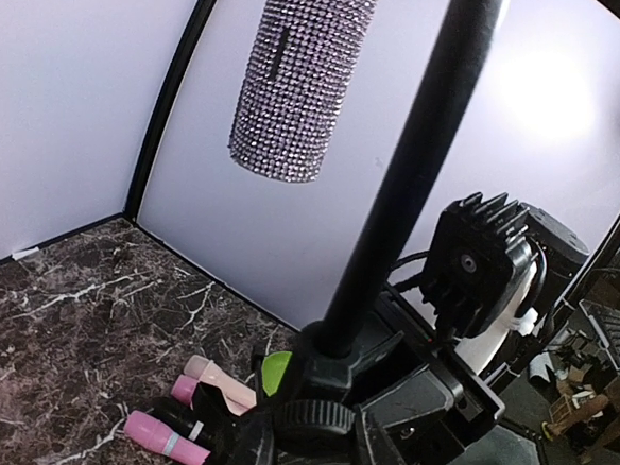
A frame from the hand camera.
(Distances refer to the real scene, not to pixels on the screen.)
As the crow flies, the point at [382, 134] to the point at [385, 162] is 6 cm.
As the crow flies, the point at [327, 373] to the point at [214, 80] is 79 cm.
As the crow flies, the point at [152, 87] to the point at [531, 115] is 80 cm.
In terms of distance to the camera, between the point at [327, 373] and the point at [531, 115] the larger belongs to the point at [531, 115].
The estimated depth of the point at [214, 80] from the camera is 75 cm.
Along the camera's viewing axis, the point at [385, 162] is 70 cm out.
